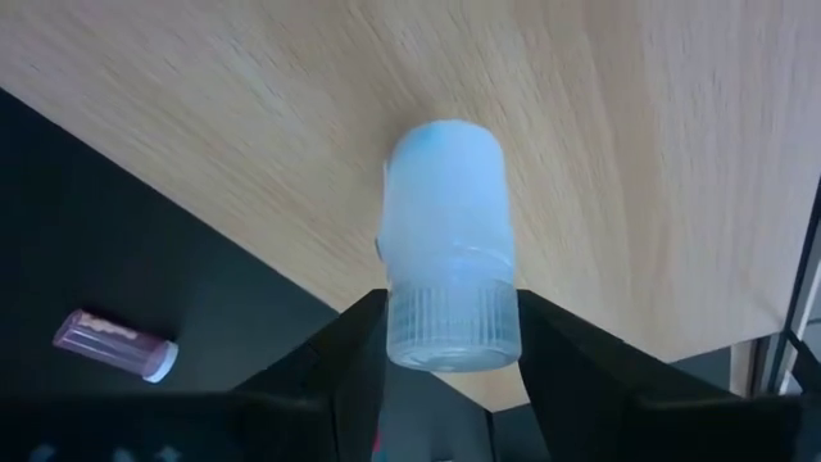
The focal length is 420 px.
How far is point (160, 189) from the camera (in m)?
0.131
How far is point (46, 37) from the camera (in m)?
0.095
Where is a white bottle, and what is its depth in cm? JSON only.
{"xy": [448, 295], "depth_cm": 9.2}
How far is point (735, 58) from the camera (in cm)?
11.3
